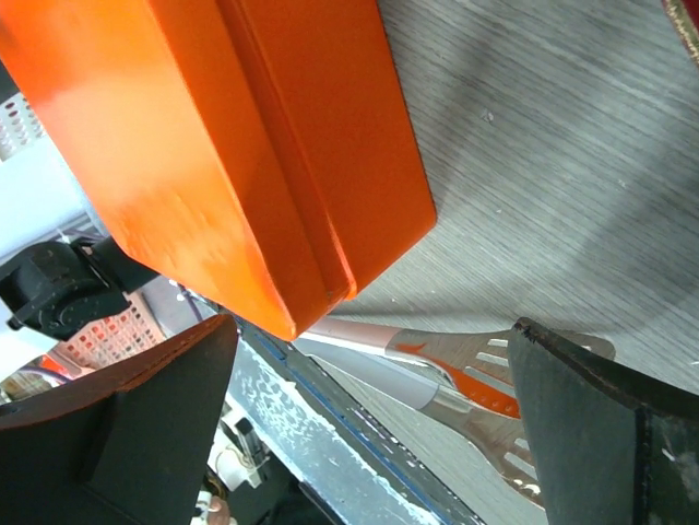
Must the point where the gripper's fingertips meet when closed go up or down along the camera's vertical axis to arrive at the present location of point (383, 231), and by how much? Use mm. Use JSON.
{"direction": "up", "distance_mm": 31}

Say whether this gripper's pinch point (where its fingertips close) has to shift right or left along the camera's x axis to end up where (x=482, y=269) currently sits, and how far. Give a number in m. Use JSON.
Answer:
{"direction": "right", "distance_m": 0.049}

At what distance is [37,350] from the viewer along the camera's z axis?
45.4 centimetres

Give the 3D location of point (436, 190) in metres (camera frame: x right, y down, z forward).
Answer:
(0.035, -0.028, 0.186)

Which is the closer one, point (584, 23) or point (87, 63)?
point (584, 23)

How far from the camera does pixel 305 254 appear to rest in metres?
0.155

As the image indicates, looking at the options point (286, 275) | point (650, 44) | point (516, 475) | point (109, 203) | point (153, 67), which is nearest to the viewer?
point (650, 44)

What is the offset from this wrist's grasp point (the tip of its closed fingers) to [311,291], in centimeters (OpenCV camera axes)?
(-1.8, -1.0, 1.1)

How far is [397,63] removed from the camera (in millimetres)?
164

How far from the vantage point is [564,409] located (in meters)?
0.102

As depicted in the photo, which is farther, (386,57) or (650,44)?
(386,57)

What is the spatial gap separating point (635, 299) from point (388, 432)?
0.933 ft

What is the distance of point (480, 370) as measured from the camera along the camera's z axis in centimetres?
18.6

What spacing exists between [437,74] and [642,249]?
85 mm

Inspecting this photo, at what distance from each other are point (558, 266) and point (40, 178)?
79.8 cm

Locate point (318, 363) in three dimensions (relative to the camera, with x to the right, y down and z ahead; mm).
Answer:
(-27, 90, 423)

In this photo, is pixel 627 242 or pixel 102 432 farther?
pixel 627 242

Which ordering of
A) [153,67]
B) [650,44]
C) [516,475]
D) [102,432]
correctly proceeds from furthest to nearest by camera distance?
[516,475] → [153,67] → [650,44] → [102,432]

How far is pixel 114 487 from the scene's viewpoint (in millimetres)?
83

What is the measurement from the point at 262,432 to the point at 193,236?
736mm

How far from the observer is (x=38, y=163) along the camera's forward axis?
0.720m

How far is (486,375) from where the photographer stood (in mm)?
183

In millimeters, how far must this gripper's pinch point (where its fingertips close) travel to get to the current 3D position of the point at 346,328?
139

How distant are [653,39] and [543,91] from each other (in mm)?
31

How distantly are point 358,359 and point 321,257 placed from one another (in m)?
0.163

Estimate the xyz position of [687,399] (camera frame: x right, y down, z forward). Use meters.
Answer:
(0.058, 0.024, 0.077)

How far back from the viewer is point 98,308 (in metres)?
0.469
